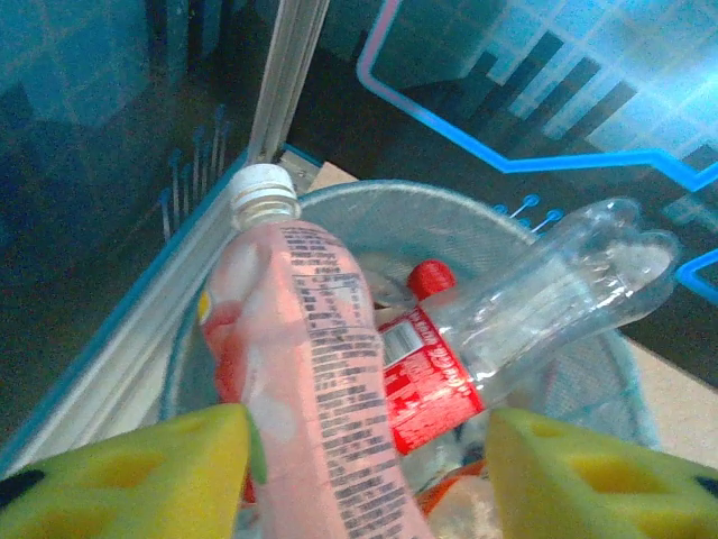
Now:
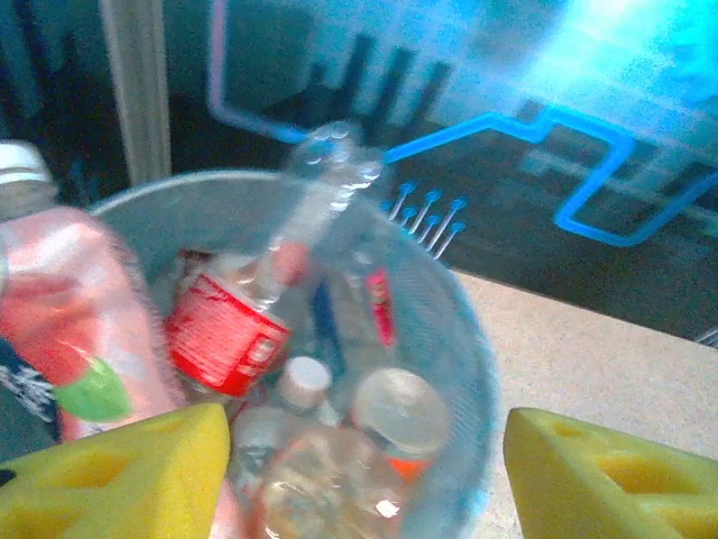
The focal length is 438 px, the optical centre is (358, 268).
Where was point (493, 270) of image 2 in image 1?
hidden
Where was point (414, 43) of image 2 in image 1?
[606, 56]
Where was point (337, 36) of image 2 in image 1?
[526, 29]
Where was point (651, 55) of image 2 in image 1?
out of view
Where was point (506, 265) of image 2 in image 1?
hidden
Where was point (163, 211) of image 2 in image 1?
[351, 204]
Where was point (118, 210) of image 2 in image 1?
[317, 198]
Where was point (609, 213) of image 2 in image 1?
out of view
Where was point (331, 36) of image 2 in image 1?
[519, 27]
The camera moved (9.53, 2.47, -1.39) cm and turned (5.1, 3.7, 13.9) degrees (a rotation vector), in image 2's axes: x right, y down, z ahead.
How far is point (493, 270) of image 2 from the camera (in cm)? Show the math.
In image 1: hidden, so can't triangulate
Estimated depth ≈ 68.7 cm
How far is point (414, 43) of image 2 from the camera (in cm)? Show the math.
In image 1: (606, 56)
Lens distortion: small
Corrected for the turn = (606, 56) rotated by (-5.1, -3.7, -13.9) degrees = (512, 62)
Shift in x = 512 − 414 = 98 px
Pixels from centre = 512 − 358 = 154 px
Depth = (focal length × move right − pixels from centre × move ahead) / shift = (438 × 9.53 − 154 × (-1.39)) / 98 = (4174.14 − (-214.06)) / 98 = 4388.2 / 98 = 44.8 cm
